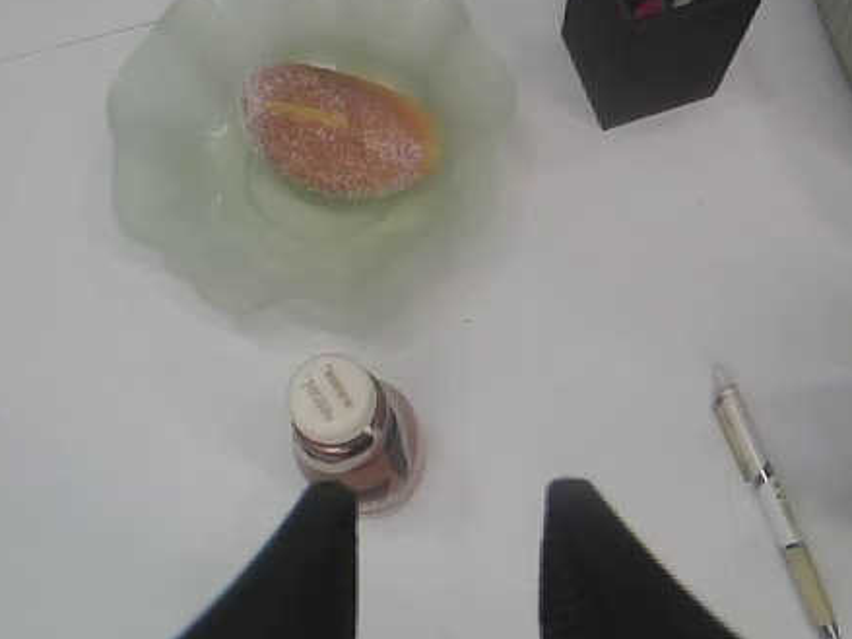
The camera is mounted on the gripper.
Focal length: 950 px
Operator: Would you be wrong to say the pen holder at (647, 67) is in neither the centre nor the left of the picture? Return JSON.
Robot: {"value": "no"}
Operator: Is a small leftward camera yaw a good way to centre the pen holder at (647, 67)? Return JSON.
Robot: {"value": "no"}
